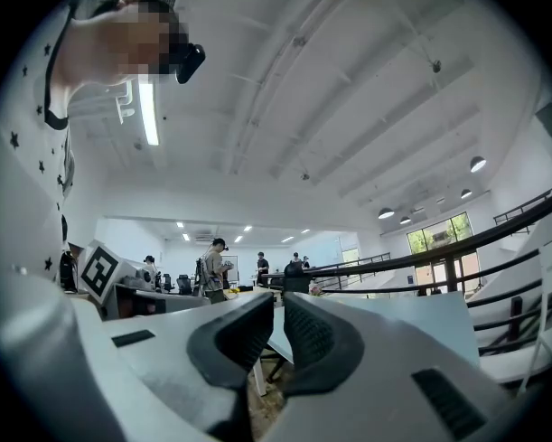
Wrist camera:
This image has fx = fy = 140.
If I'm looking through this camera, how far away is the spot at (x=297, y=119) (feet)? Just the number. 7.1
If I'm looking through this camera, how far away is the spot at (x=254, y=290) (feet)? Just the number. 7.5
If I'm looking through this camera, how far away is the spot at (x=218, y=126) (feet)? Just the number. 6.6
If I'm looking through this camera, how far away is the spot at (x=390, y=145) (feet)? Just the number. 8.5
If I'm looking through this camera, how far away is the spot at (x=369, y=180) (feet)? Just the number. 12.1
